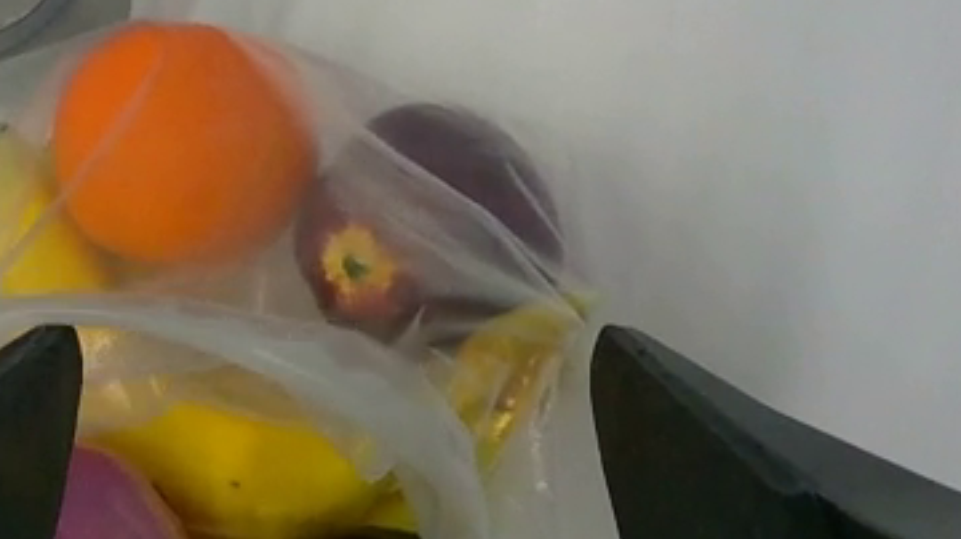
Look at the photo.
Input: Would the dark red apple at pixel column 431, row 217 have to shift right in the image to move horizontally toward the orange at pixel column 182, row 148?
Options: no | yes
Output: no
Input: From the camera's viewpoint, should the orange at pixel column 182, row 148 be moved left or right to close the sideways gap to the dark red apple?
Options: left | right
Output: right
